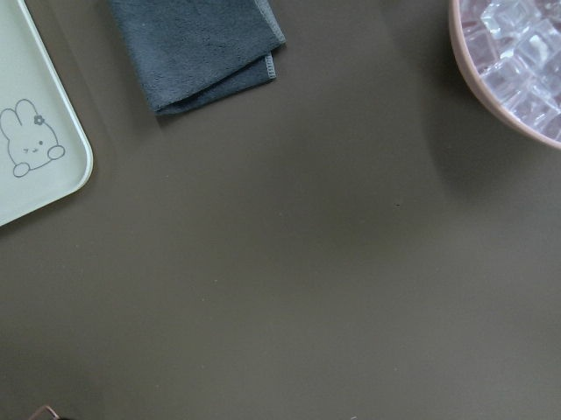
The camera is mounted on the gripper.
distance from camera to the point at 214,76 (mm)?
340 millimetres.
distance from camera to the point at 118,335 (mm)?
395 millimetres.
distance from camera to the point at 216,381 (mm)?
388 millimetres.
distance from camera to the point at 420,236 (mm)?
347 millimetres.
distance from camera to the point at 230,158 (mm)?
358 millimetres.
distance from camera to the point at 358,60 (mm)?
334 millimetres.
